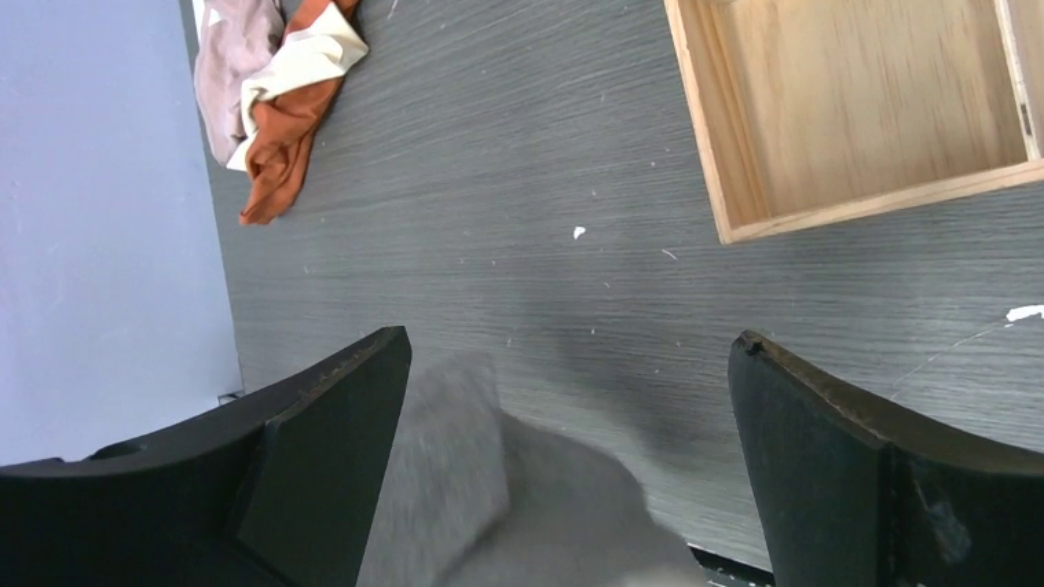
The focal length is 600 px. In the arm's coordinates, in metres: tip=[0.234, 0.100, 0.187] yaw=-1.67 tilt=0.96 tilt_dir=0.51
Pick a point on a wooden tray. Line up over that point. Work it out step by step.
Wooden tray: at (925, 63)
Going straight down, the gripper lands at: (804, 262)
Offset right in the picture ~ 0.047 m
Offset up in the picture ~ 0.086 m
Picture right, in the arm's axes = (cos(yaw), sin(yaw)) = (cos(-1.67), sin(-1.67)) = (-0.099, -0.995)
Picture up, in the arm's axes = (-sin(yaw), cos(yaw)) = (0.995, -0.099)
Move = offset right * picture right + offset up * picture up = 0.047 * (-0.099, -0.995) + 0.086 * (0.995, -0.099) = (0.081, -0.055) m
Target = tip + move = (0.234, 0.100) + (0.081, -0.055) = (0.315, 0.045) m
Distance to move = sqrt(0.081**2 + (-0.055)**2) = 0.098 m
Lined up to begin with (within 0.02 m)? 0.098 >= 0.02, so no
